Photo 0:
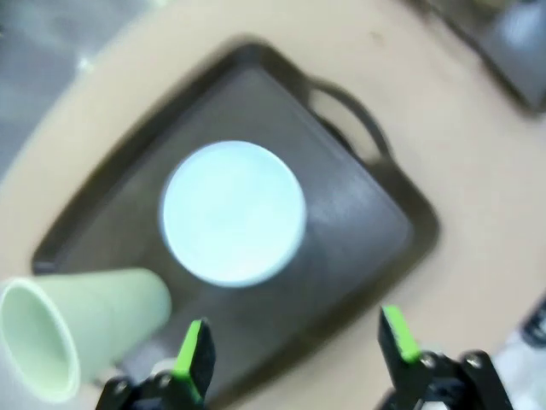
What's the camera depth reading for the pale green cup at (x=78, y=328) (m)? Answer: 0.149 m
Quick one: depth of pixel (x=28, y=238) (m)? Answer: 0.315 m
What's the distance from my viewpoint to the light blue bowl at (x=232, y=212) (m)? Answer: 0.246 m
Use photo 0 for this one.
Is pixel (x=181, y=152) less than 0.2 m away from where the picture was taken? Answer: No
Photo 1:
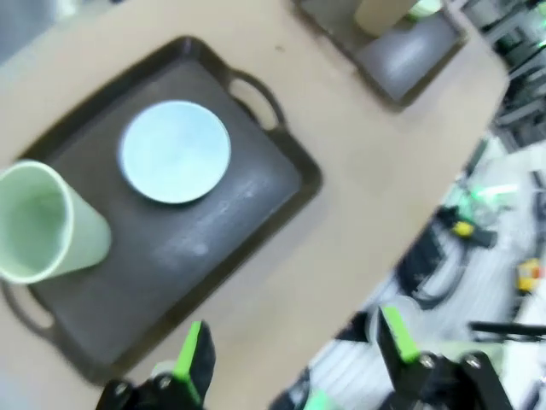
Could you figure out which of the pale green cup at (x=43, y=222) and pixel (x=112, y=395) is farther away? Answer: The pale green cup at (x=43, y=222)
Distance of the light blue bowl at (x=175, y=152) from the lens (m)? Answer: 0.314 m
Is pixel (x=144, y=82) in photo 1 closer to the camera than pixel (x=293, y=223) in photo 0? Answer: No
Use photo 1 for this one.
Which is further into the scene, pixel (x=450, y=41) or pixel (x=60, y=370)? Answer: Pixel (x=450, y=41)
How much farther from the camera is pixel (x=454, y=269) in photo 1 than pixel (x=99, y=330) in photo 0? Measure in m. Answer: 0.509 m
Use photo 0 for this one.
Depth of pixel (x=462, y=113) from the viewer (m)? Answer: 0.269 m
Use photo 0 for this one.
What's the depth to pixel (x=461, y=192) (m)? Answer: 0.270 m
